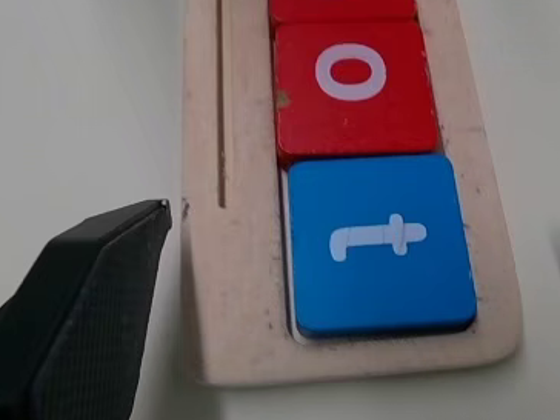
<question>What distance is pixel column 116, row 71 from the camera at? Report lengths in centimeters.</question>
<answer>approximately 12.9 centimeters</answer>
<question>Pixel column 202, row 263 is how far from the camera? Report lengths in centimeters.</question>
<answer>approximately 10.4 centimeters</answer>
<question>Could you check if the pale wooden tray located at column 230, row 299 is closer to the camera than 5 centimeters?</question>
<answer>no</answer>
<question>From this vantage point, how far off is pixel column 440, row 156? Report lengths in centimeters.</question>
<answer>approximately 10.6 centimeters</answer>
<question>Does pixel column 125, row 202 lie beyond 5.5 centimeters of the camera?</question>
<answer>yes</answer>
